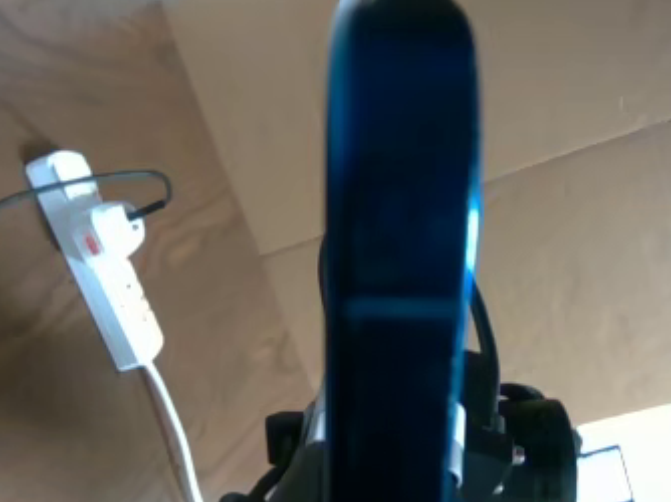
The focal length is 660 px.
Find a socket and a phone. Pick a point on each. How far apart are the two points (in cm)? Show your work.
Socket: pixel (107, 270), depth ≈ 58.9 cm
Phone: pixel (402, 231), depth ≈ 5.2 cm
Difference across the image ≈ 24.7 cm
Depth difference = 58.9 − 5.2 = 53.7 cm
Straight-line distance = √(difference across the image² + depth difference²) = √(24.7² + 53.7²) = 59.1 cm
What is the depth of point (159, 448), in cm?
62.6
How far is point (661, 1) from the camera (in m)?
0.836
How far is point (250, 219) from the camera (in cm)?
101.1
